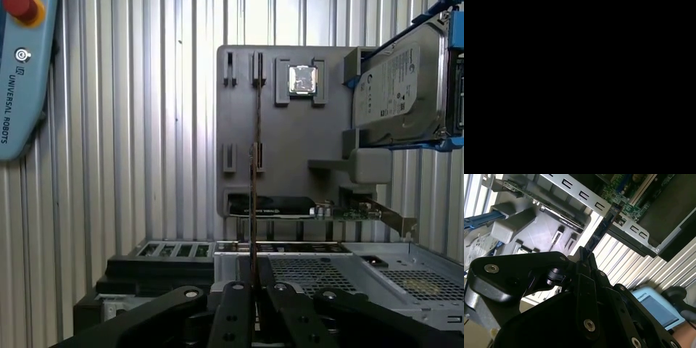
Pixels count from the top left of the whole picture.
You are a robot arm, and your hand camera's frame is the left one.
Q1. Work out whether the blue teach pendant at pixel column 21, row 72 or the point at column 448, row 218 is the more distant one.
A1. the point at column 448, row 218

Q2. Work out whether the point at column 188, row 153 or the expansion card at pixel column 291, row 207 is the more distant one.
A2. the point at column 188, row 153

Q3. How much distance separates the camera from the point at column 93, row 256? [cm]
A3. 36.8 centimetres

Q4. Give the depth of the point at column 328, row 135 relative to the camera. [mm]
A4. 362 millimetres

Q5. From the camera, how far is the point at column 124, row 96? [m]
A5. 0.359 metres

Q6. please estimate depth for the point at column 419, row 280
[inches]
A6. 11.4 inches

